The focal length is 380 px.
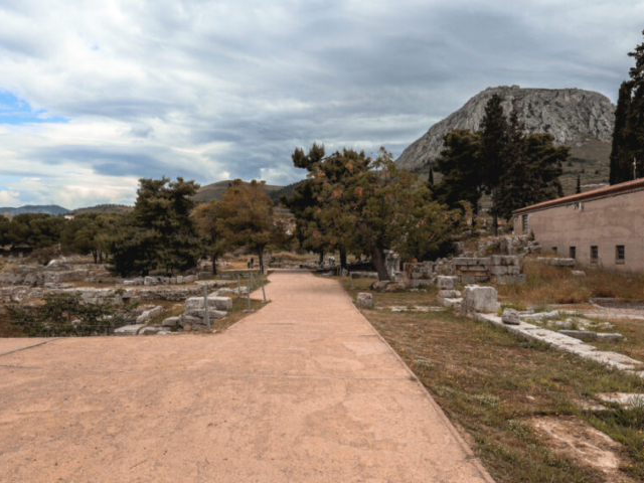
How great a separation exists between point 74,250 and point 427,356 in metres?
65.0

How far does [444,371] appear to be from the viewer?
5.92 m

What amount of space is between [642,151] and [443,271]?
21190 mm

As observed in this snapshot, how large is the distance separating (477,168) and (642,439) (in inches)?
1655

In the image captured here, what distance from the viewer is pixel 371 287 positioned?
68.6ft

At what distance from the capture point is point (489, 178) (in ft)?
134

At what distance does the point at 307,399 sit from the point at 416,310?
367 inches

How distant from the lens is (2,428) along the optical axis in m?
4.13

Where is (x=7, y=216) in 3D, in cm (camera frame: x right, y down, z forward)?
(-5702, -449, 7227)

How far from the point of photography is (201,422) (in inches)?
164

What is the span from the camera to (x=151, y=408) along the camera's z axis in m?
4.59

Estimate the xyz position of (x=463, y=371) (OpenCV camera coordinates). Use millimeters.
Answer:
(2263, 2074, 5978)

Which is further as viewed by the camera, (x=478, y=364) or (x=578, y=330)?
(x=578, y=330)

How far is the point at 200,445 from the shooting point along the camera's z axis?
12.0 feet

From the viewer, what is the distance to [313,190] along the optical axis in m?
33.0

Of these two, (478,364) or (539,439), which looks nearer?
(539,439)

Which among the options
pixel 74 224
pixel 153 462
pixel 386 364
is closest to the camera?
pixel 153 462

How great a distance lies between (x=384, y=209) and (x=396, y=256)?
10.6 m

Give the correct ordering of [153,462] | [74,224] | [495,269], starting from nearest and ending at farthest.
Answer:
[153,462], [495,269], [74,224]

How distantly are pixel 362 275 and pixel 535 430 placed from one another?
2527 cm

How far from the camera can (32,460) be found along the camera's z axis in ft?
11.3

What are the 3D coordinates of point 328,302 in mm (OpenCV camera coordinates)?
(301, 2461, 15441)

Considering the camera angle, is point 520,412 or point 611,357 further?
point 611,357
